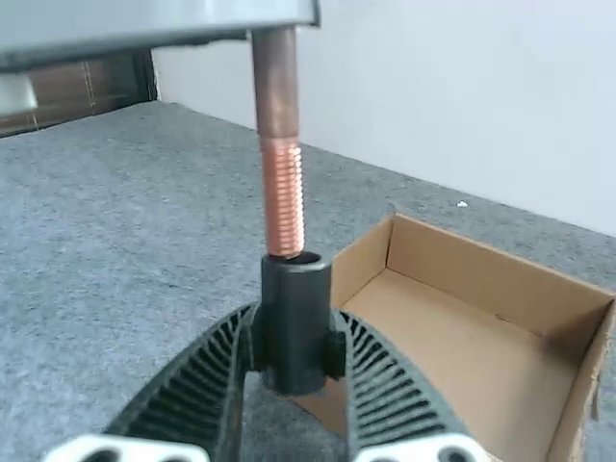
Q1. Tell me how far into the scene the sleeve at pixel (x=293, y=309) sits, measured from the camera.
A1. 10.7cm

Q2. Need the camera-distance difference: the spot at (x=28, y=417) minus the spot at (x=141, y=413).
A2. 15.3cm

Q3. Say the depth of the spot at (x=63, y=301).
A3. 31.3cm

